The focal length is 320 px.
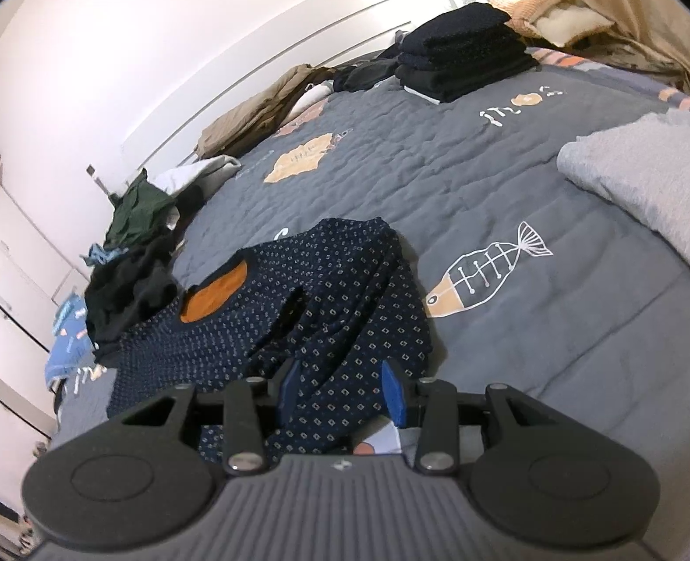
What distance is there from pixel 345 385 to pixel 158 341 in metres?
0.381

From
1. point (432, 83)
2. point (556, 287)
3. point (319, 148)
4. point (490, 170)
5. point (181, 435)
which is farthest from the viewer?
point (319, 148)

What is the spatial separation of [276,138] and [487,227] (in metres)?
1.051

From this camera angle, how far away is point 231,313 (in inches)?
15.71

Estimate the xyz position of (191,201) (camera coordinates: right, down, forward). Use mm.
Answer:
(-549, -288, 1056)

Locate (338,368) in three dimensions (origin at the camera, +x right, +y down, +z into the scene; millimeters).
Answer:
(-5, 70, 255)

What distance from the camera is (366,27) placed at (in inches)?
49.68

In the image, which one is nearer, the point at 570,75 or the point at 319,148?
the point at 570,75

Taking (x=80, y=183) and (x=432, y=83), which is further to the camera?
(x=80, y=183)

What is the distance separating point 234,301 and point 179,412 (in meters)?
0.378

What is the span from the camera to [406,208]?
1.246 ft

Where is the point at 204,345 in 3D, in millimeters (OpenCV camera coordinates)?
(-179, 83, 384)

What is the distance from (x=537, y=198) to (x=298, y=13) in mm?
1586

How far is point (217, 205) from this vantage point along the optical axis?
0.912 metres

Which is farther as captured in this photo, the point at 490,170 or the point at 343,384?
the point at 490,170

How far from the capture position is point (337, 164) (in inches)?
23.94

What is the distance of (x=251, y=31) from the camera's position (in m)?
1.227

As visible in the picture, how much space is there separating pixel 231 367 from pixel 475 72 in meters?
0.679

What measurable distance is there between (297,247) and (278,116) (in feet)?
3.464

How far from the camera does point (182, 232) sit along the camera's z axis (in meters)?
0.950

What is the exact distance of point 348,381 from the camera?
0.242 m

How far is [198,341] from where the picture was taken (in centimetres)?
39.9

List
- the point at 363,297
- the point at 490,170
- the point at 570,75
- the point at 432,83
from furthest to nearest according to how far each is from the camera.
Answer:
1. the point at 432,83
2. the point at 570,75
3. the point at 490,170
4. the point at 363,297
